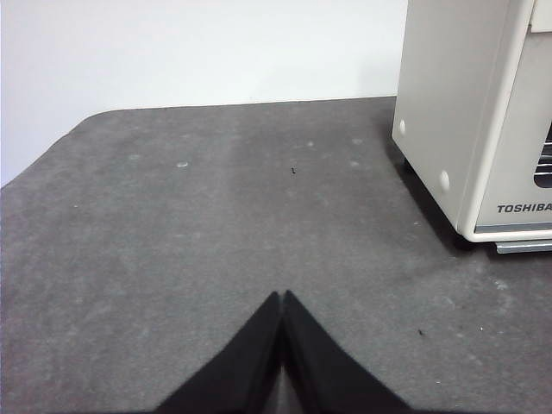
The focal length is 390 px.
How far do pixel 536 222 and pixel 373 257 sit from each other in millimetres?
124

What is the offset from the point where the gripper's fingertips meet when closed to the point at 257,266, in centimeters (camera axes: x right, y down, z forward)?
(-2.2, 1.9, 20.4)

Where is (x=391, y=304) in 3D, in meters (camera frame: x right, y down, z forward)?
(0.079, 0.070, 0.286)

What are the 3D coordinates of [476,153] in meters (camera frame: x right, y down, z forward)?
(0.135, -0.038, 0.274)

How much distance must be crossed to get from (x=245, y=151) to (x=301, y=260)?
24.0 centimetres

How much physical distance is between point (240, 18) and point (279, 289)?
1.579 ft

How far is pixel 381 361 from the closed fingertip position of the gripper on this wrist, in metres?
0.152

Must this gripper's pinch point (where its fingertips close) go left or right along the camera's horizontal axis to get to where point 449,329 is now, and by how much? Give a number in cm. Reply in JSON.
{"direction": "right", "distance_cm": 11.1}

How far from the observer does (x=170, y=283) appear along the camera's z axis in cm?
31.3

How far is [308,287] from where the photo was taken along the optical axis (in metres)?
0.304

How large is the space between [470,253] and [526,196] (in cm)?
6.8

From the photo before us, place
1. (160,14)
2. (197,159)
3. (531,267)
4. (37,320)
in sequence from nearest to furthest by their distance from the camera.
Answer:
(37,320) < (531,267) < (197,159) < (160,14)

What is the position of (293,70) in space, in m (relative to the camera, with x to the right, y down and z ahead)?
(0.019, -0.232, 0.663)

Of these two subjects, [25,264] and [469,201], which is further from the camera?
[25,264]

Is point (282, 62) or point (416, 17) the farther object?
point (282, 62)

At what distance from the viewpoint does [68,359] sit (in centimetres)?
25.7

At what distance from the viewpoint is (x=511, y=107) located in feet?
0.808

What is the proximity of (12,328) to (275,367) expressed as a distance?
0.264 m

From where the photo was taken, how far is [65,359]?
0.257 m

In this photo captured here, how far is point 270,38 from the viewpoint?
63.3cm

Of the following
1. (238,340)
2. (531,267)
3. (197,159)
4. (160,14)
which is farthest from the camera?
(160,14)

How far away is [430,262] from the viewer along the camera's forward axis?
32.2cm

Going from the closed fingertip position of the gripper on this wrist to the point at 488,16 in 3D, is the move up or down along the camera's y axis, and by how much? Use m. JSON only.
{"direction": "up", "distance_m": 0.148}

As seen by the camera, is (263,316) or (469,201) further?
(469,201)

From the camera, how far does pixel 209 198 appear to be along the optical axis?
0.423 metres

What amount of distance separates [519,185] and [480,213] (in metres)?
0.032

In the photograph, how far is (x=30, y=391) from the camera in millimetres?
237
